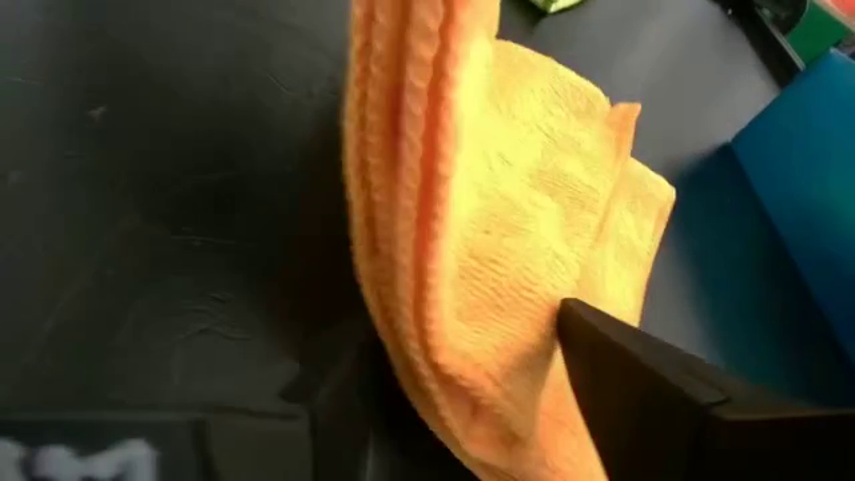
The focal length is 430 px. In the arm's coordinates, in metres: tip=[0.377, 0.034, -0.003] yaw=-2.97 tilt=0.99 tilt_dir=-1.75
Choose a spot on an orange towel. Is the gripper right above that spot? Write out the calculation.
Orange towel: pixel (509, 207)
Going straight down, the gripper lands at: (472, 315)
Offset right in the image ~ 0.007 m
Offset up in the image ~ 0.028 m
Image right, in the arm's axes = (cos(yaw), sin(yaw)) = (cos(-2.97), sin(-2.97)) = (-0.985, -0.171)
Image up, in the arm's axes = (-sin(yaw), cos(yaw)) = (0.171, -0.985)
Move = offset right * image right + offset up * image up = 0.007 * (-0.985, -0.171) + 0.028 * (0.171, -0.985) = (-0.002, -0.029) m
Target = tip + move = (0.377, 0.034) + (-0.002, -0.029) = (0.375, 0.005) m
Distance to move = sqrt((-0.002)**2 + (-0.029)**2) = 0.029 m
Lined up (within 0.02 m)? 0.029 >= 0.02, so no
